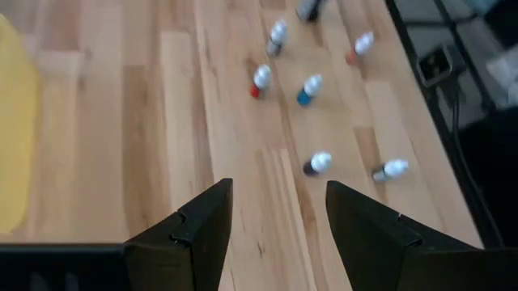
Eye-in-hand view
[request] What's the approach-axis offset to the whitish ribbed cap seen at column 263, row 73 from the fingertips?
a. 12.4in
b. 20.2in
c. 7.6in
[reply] c. 7.6in
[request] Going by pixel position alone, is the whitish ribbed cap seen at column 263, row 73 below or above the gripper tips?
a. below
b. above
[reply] b. above
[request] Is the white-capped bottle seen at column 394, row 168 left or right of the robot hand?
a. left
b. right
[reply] b. right
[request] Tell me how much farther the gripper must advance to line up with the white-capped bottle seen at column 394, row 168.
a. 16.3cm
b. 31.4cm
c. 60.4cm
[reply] a. 16.3cm
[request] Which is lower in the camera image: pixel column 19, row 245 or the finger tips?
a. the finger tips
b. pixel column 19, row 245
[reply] b. pixel column 19, row 245
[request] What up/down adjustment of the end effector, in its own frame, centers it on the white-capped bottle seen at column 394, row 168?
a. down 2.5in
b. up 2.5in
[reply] a. down 2.5in
